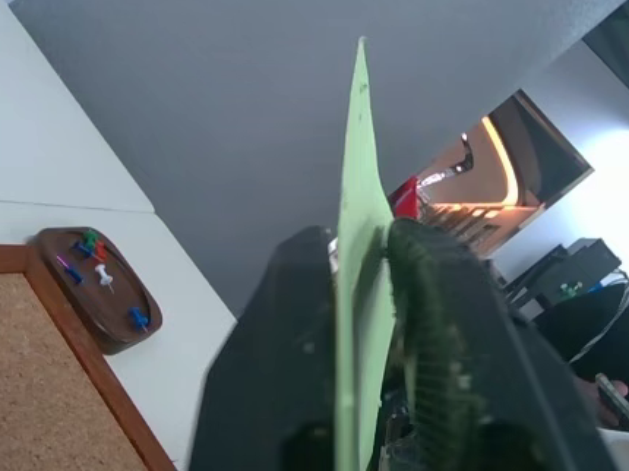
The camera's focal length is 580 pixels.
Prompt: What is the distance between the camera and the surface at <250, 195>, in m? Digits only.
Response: 0.836

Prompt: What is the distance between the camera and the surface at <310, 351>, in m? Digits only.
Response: 0.063

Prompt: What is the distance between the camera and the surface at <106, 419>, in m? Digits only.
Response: 0.290

